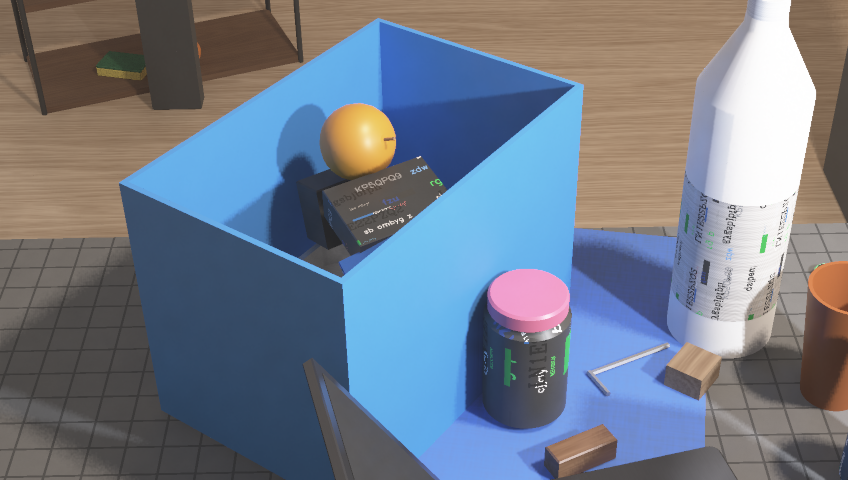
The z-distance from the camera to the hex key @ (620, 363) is 108 cm.
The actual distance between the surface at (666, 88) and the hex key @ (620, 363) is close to 186 cm.
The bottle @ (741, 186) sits 99 cm from the camera.
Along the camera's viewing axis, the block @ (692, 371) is 104 cm out.
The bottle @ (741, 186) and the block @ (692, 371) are 16 cm apart.
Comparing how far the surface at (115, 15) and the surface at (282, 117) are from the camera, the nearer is the surface at (282, 117).
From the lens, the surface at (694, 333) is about 108 cm away.
